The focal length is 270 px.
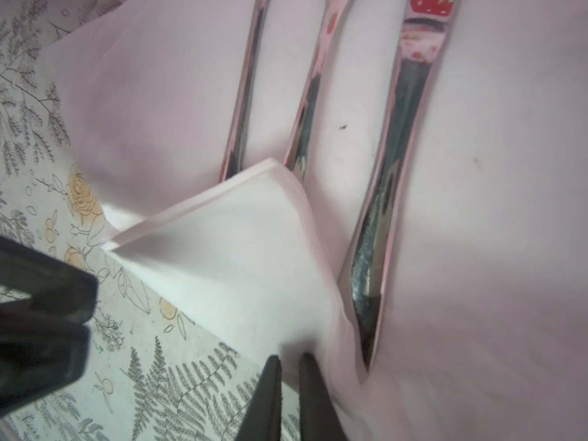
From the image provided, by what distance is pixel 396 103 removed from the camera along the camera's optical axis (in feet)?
0.263

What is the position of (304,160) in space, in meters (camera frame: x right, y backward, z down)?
(0.003, -0.093, -0.019)

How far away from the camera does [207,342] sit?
116 millimetres

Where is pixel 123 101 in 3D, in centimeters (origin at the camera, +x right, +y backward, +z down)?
(-7.9, -12.6, -5.2)

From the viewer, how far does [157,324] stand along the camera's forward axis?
128 millimetres

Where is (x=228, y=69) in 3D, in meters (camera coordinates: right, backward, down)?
(-0.025, -0.103, -0.054)

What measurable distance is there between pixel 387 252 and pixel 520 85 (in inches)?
2.06

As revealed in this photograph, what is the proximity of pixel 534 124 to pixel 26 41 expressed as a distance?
0.801 feet

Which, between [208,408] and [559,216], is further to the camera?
[208,408]

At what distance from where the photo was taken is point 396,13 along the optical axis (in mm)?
79

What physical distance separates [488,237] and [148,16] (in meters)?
0.150

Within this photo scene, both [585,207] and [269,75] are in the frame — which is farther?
[269,75]

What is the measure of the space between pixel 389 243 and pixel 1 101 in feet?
0.806

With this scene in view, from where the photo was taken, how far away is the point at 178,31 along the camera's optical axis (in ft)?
0.365

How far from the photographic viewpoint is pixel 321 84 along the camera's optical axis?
8.9 cm

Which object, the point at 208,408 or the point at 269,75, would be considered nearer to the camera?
the point at 269,75

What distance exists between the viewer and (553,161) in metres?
0.068

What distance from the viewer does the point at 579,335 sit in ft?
0.224

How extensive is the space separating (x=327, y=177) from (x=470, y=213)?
4.2 cm

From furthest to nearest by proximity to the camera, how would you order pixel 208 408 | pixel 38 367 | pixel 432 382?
1. pixel 208 408
2. pixel 432 382
3. pixel 38 367

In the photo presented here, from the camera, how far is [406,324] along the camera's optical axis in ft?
0.276

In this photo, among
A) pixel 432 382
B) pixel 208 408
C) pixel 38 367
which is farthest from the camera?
pixel 208 408
